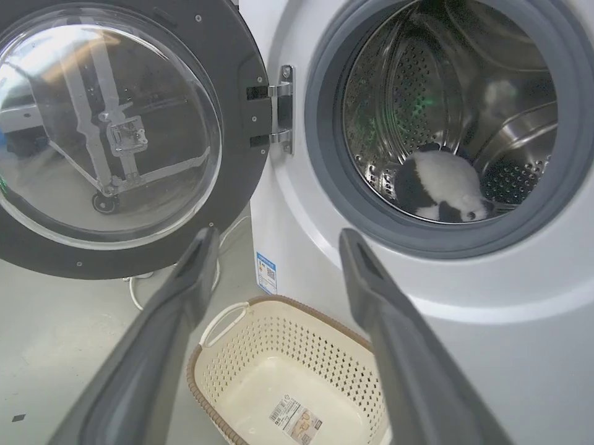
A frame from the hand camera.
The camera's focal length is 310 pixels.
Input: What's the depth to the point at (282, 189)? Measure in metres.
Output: 0.567 metres
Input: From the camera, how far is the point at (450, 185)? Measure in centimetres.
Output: 57.9 centimetres
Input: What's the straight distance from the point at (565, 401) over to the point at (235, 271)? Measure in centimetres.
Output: 72.3 centimetres
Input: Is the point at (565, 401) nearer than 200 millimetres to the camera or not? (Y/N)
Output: N
